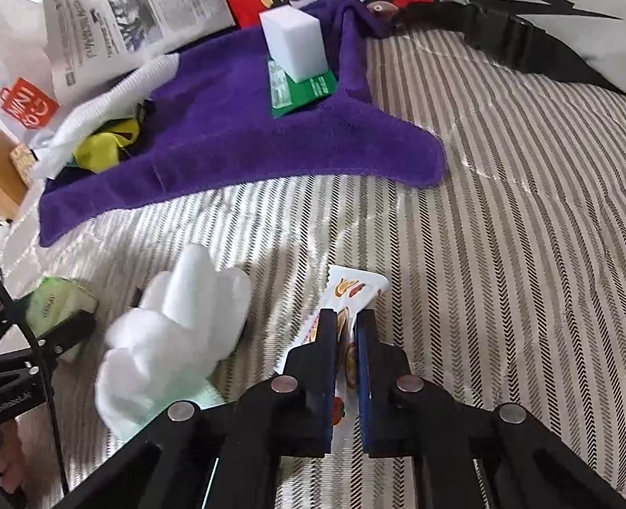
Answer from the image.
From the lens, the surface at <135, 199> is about 0.24 m away.
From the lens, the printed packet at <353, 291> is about 0.14 m away.
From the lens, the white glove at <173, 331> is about 0.13 m away.
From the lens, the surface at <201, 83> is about 0.32 m away.
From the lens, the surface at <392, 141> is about 0.16 m away.
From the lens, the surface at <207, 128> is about 0.26 m away.
